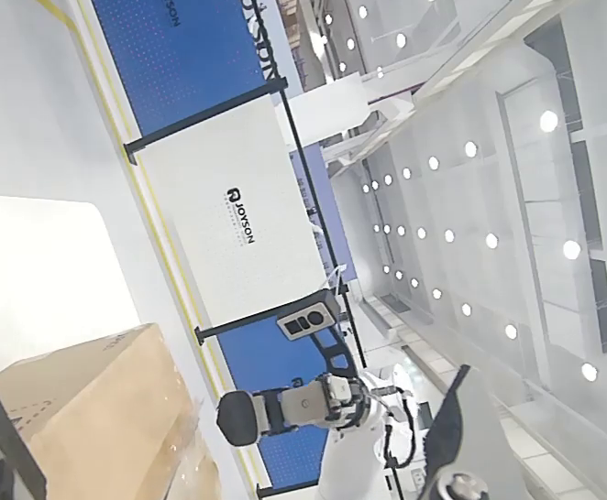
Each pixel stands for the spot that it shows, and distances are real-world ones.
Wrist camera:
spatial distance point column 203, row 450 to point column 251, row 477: 11.1 feet
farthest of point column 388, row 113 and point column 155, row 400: Point column 388, row 113
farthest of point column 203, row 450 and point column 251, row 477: Point column 251, row 477
